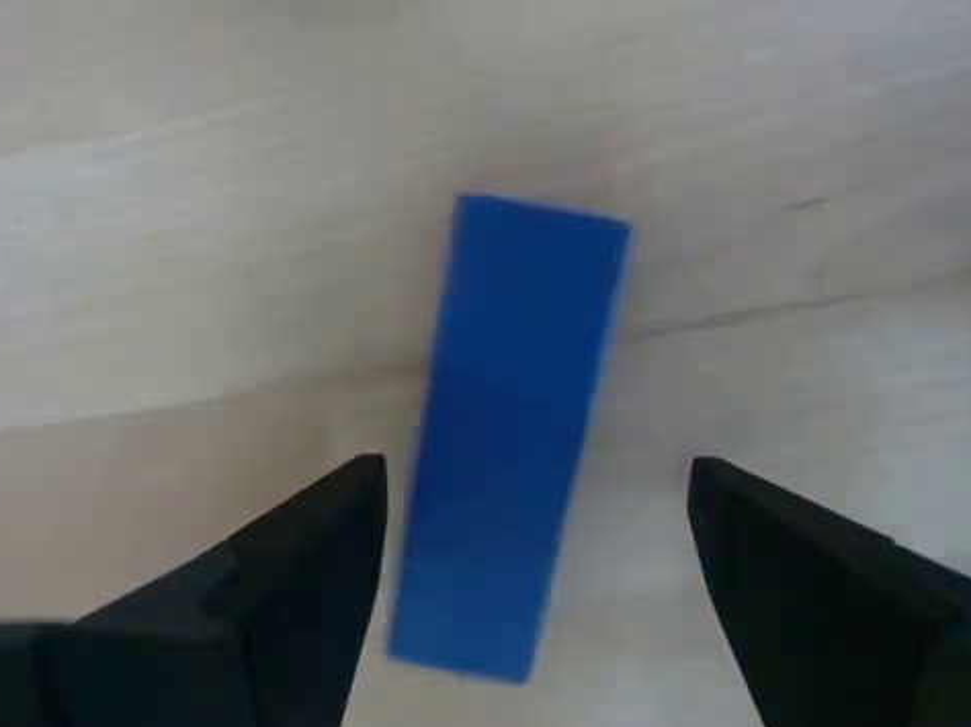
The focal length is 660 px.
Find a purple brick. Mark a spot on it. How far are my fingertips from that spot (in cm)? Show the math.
Where the fingertips would meet: at (546, 474), depth ≈ 10.9 cm
Purple brick: at (513, 429), depth ≈ 10.3 cm
Forward = object depth - fingertip depth = 10.3 - 10.9 = -0.6 cm
Right of the fingertips ≈ -0.6 cm
Down from the fingertips ≈ -0.8 cm
Total distance = sqrt(forward^2 + right^2 + down^2) = sqrt((-0.6)^2 + (-0.6)^2 + (-0.8)^2) = 1.2 cm
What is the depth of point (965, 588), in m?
0.063
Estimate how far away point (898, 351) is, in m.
0.112
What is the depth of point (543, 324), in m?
0.100
